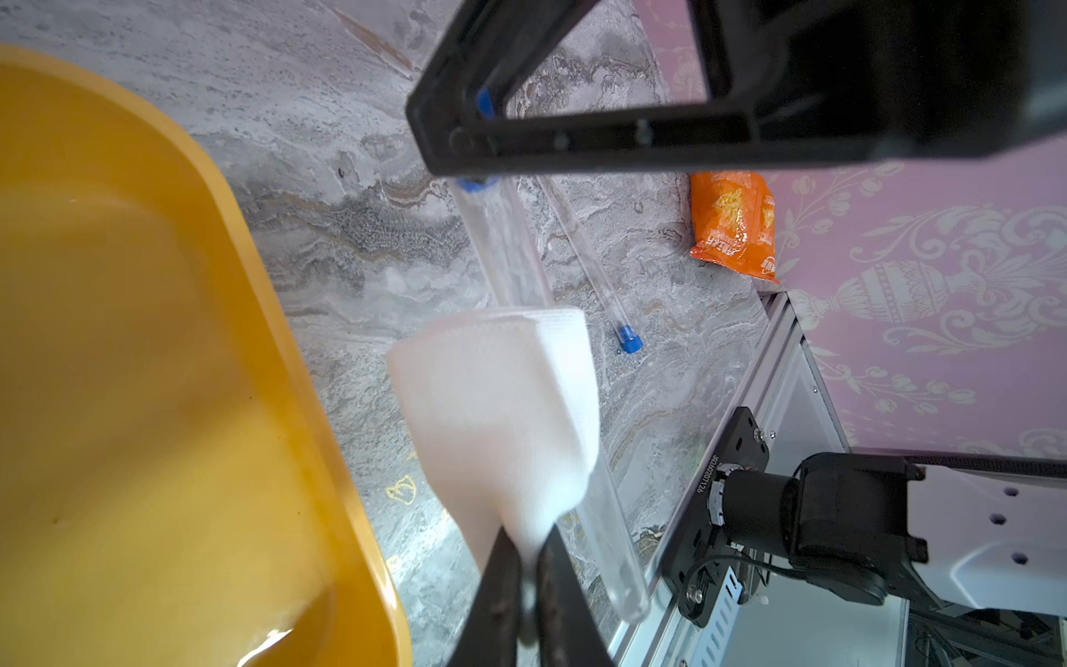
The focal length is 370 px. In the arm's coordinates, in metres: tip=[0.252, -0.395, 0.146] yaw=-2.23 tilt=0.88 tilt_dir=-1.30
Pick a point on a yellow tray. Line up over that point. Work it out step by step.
Yellow tray: at (190, 547)
Spot straight below the gripper: (385, 471)
Offset right in the picture ≈ -0.076 m
Offset up in the picture ≈ -0.021 m
Picture right, in the arm's axes = (cos(yaw), sin(yaw)) = (cos(-2.23), sin(-2.23)) = (-0.612, -0.790)
Picture up, in the arm's axes = (-sin(yaw), cos(yaw)) = (0.790, -0.612)
Move = offset right × picture right + offset up × picture up = -0.076 × (-0.612, -0.790) + (-0.021) × (0.790, -0.612) = (0.030, 0.073) m
Goal = tip + move = (0.252, -0.395) + (0.030, 0.073) = (0.282, -0.322) m
Distance to move = √(0.030² + 0.073²) = 0.079 m
Already lined up (within 0.02 m)? 0.079 ≥ 0.02, so no
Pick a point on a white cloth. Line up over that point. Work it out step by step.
White cloth: at (479, 446)
Spot straight below the gripper: (385, 471)
Offset right in the picture ≈ -0.016 m (measured in the arm's xy plane; from this camera angle, the point appears right of the landing spot)
Offset up in the picture ≈ 0.023 m
Picture right, in the arm's axes = (cos(yaw), sin(yaw)) = (cos(-2.23), sin(-2.23)) = (-0.612, -0.790)
Picture up, in the arm's axes = (-sin(yaw), cos(yaw)) = (0.790, -0.612)
Move = offset right × picture right + offset up × picture up = -0.016 × (-0.612, -0.790) + 0.023 × (0.790, -0.612) = (0.028, -0.001) m
Goal = tip + move = (0.252, -0.395) + (0.028, -0.001) = (0.280, -0.396) m
Distance to move = √(0.028² + (-0.001)²) = 0.028 m
Already lined up (within 0.02 m)? 0.028 ≥ 0.02, so no
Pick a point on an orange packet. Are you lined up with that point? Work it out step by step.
Orange packet: at (731, 198)
Spot straight below the gripper: (385, 471)
Offset right in the picture ≈ 0.308 m
Offset up in the picture ≈ 0.222 m
Picture right, in the arm's axes = (cos(yaw), sin(yaw)) = (cos(-2.23), sin(-2.23)) = (-0.612, -0.790)
Picture up, in the arm's axes = (-sin(yaw), cos(yaw)) = (0.790, -0.612)
Move = offset right × picture right + offset up × picture up = 0.308 × (-0.612, -0.790) + 0.222 × (0.790, -0.612) = (-0.013, -0.379) m
Goal = tip + move = (0.252, -0.395) + (-0.013, -0.379) = (0.239, -0.774) m
Distance to move = √((-0.013)² + (-0.379)²) = 0.379 m
Lined up (within 0.02 m)? 0.379 ≥ 0.02, so no
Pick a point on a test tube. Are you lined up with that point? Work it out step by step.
Test tube: at (631, 343)
Spot straight below the gripper: (385, 471)
Offset right in the picture ≈ 0.190 m
Offset up in the picture ≈ 0.079 m
Picture right, in the arm's axes = (cos(yaw), sin(yaw)) = (cos(-2.23), sin(-2.23)) = (-0.612, -0.790)
Picture up, in the arm's axes = (-sin(yaw), cos(yaw)) = (0.790, -0.612)
Move = offset right × picture right + offset up × picture up = 0.190 × (-0.612, -0.790) + 0.079 × (0.790, -0.612) = (-0.054, -0.198) m
Goal = tip + move = (0.252, -0.395) + (-0.054, -0.198) = (0.198, -0.593) m
Distance to move = √((-0.054)² + (-0.198)²) = 0.205 m
Lined up (within 0.02 m)? 0.205 ≥ 0.02, so no
